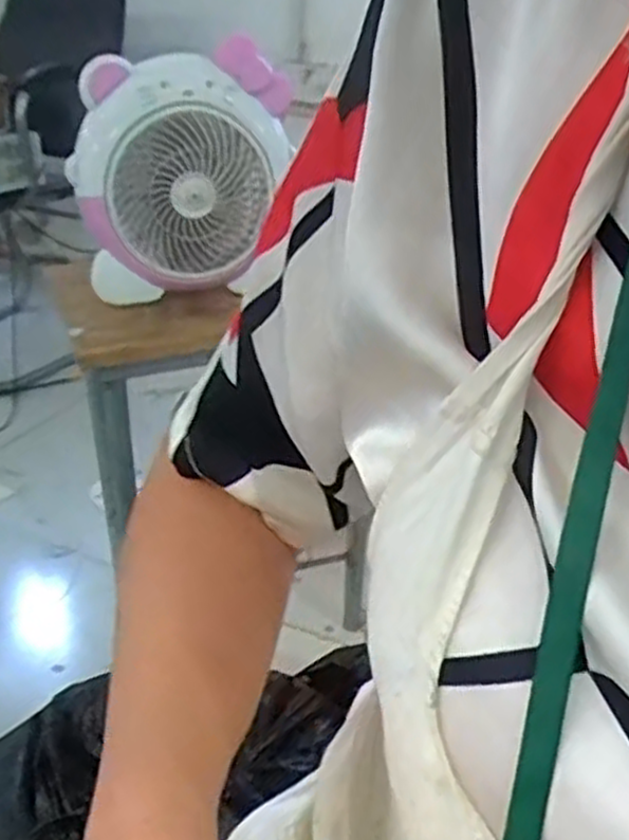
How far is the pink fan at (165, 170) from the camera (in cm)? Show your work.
Endpoints: (235, 35), (235, 291)
Real size ≈ 29.6 cm
Size in the image = 291 - 35 = 256 px
Focal length ≈ 830 px
Depth = focal length × real size / size in the image = 830 × 29.6 / 256 = 96.0 cm
